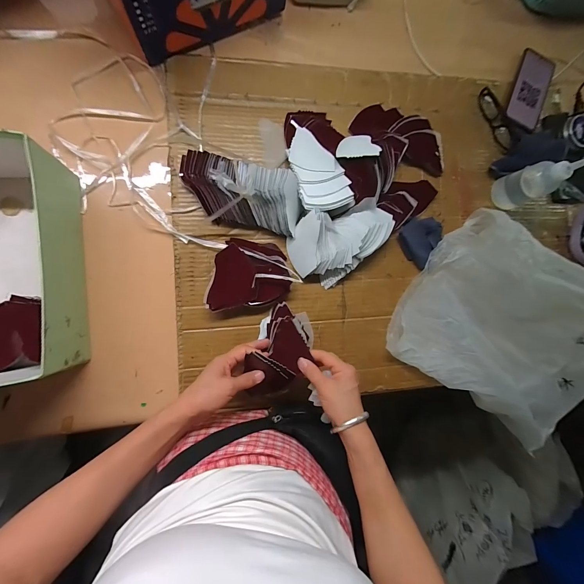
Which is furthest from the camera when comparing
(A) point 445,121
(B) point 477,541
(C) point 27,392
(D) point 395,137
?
(B) point 477,541

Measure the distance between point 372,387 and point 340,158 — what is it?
40.9 centimetres

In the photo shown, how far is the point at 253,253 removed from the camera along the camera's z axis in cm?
47.8

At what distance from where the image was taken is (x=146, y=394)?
46.3 cm

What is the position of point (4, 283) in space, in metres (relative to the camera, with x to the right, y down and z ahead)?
(-0.437, -0.013, 0.441)

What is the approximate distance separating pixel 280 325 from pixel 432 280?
0.970ft

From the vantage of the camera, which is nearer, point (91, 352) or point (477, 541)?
point (91, 352)

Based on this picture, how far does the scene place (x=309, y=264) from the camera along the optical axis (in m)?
0.489

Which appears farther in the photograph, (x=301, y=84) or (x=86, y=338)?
(x=301, y=84)

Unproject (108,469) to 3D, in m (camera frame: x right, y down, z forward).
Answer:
(-0.202, 0.196, 0.320)

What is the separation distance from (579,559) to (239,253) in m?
1.874

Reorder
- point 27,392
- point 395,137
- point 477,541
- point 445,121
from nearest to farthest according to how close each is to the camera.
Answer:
1. point 27,392
2. point 395,137
3. point 445,121
4. point 477,541

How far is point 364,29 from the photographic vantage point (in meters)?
0.560

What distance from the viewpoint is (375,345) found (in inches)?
20.88

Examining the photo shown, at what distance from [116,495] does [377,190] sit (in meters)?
0.552

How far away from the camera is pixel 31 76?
45.5 centimetres

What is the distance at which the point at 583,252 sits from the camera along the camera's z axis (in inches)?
24.05

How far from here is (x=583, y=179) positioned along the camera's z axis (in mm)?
635

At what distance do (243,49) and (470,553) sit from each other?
5.354 feet

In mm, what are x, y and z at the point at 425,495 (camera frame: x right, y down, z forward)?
(539, 817, 1166)

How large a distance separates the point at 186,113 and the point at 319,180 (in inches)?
9.91

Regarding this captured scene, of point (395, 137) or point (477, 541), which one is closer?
point (395, 137)

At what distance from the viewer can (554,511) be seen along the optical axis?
1.191m
